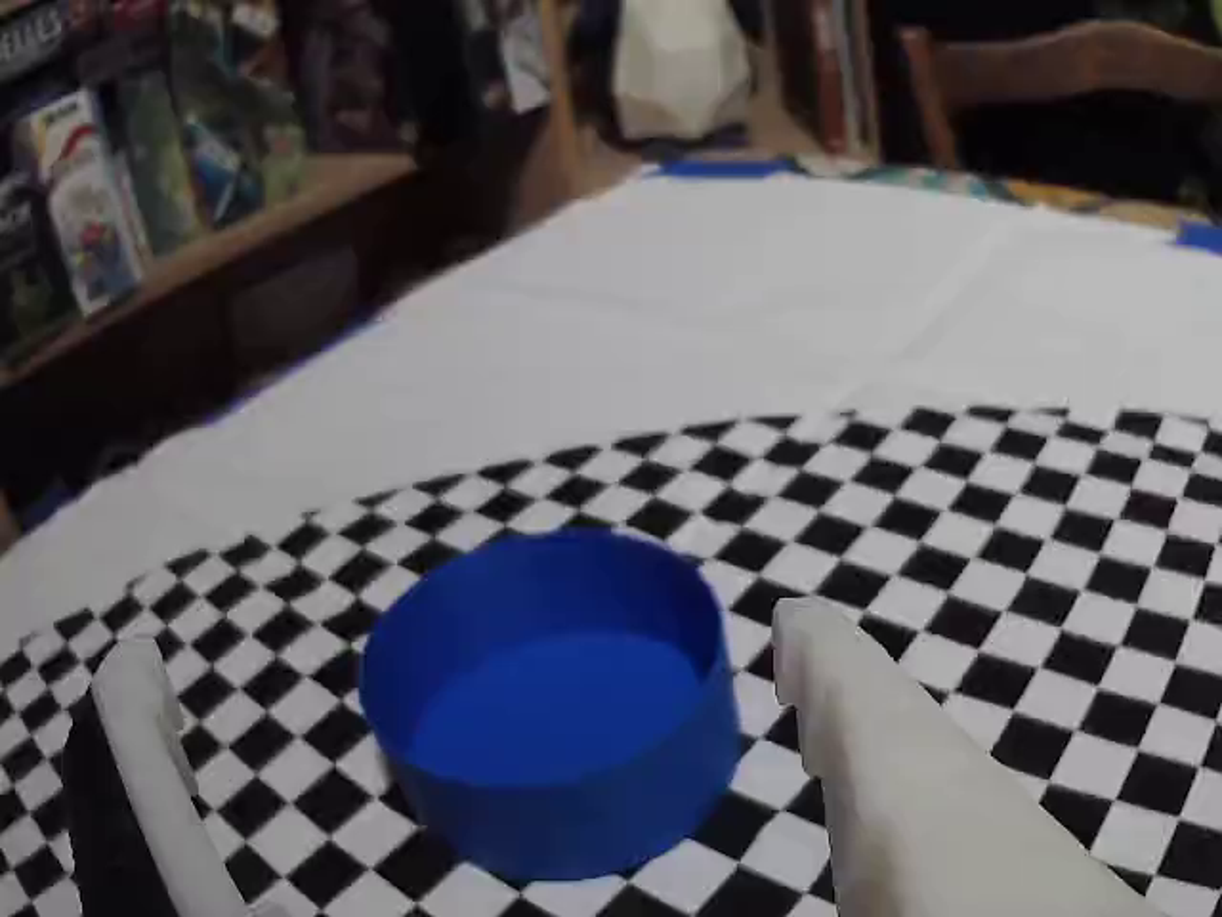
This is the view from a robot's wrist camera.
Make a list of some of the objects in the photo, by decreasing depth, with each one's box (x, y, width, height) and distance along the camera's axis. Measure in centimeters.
- book: [810, 0, 38, 155]; 125.1 cm
- white geometric vase: [613, 0, 137, 141]; 125.0 cm
- book: [834, 0, 44, 157]; 120.4 cm
- wooden shelf: [0, 155, 416, 235]; 103.2 cm
- book: [116, 71, 90, 185]; 87.9 cm
- book: [0, 172, 76, 193]; 75.1 cm
- blue tape: [645, 159, 155, 21]; 75.0 cm
- book: [19, 90, 124, 225]; 73.0 cm
- wooden chair: [899, 21, 323, 147]; 71.7 cm
- white tablecloth: [0, 176, 1222, 475]; 54.8 cm
- checkered mat: [0, 409, 1222, 508]; 32.2 cm
- blue round container: [361, 529, 378, 352]; 30.5 cm

